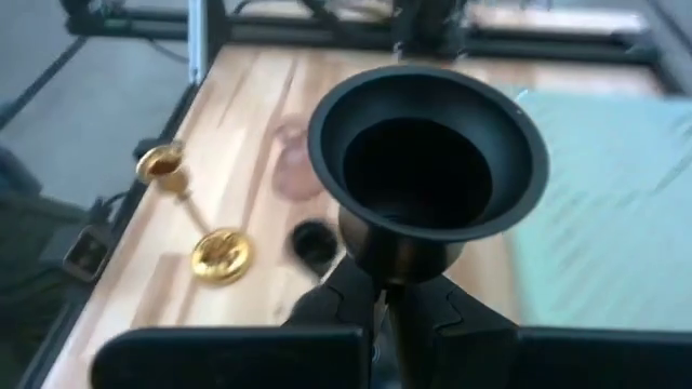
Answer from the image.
hey which is further back, the black holder at pixel [425, 177] or the point at [138, 120]
point at [138, 120]
Under 20 centimetres from the camera, the point at [640, 121]?
no
distance camera the point at [141, 61]
In cm, please. Leave out the unit.
200.9
Estimate the distance between the camera and the point at [451, 295]. In cm, please. Leave out the unit.
6.9
Please report the distance between the lens and the point at [108, 62]. In cm, please. Leave out the unit.
200.1
What is the distance between the camera and the point at [611, 325]? In cm, please. Leave out the unit.
34.5
If I'm looking through this camera, how far away is the point at [16, 260]? In cm, please. Leave out the unit.
63.1
